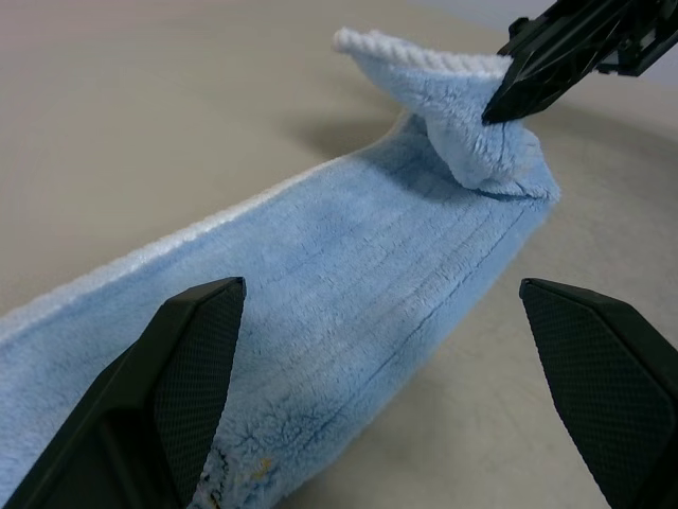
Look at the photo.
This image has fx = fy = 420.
The distance from the camera to the strip at (350,276) is 17.7 cm.
From the viewpoint of this photo, the point at (376,171) is 22.9 cm away.
Looking at the point at (421,296) and the point at (380,395), what sits nearer the lens is the point at (380,395).
